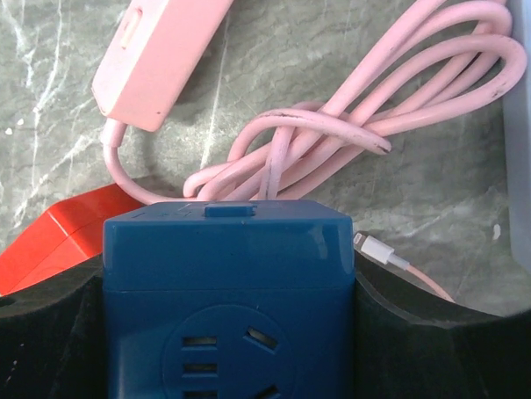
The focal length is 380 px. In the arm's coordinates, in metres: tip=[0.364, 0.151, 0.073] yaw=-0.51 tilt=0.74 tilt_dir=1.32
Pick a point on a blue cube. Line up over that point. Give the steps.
Blue cube: at (227, 279)
Where the gripper would land: (237, 234)
Offset right in the image ≈ 0.014 m (measured parallel to the ground, though from here the point appears left of the landing spot)
Offset up in the image ≈ 0.007 m (measured parallel to the ground, though from here the point appears below the landing spot)
Image right, in the arm's axes = (cos(yaw), sin(yaw)) = (cos(-0.51), sin(-0.51)) = (0.873, -0.488)
Image up, in the arm's axes = (-sin(yaw), cos(yaw)) = (0.488, 0.873)
Move = offset right × image right + offset up × image up = 0.014 × (0.873, -0.488) + 0.007 × (0.488, 0.873) = (0.016, -0.001) m
Goal = tip + move = (0.364, 0.151) + (0.016, -0.001) = (0.380, 0.150) m
Length of the move = √(0.016² + (-0.001)²) = 0.016 m
Lined up already (within 0.02 m)? 0.016 < 0.02, so yes
